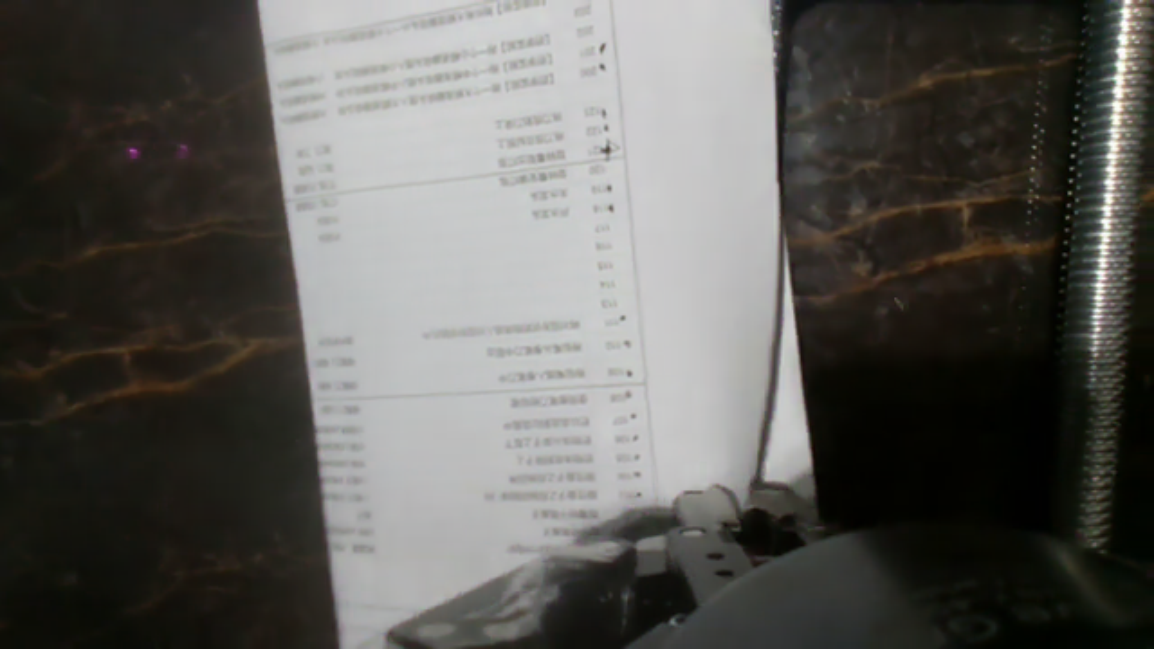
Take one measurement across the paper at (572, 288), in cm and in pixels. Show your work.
Physical span ≈ 14.2 cm
Edge pixels: (304, 324), (778, 262)
Apparent span = √((778 - 304)² + (324 - 262)²) = 478 px
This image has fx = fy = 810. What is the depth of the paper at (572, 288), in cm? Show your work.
Depth = focal length · physical span / apparent span = 810 · 14.2 / 478 = 24.1 cm
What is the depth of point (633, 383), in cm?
22.7
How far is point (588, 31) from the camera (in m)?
0.221
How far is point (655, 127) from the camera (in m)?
0.219
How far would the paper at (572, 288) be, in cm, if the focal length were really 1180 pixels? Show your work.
Depth = focal length · physical span / apparent span = 1180 · 14.2 / 478 = 35.1 cm
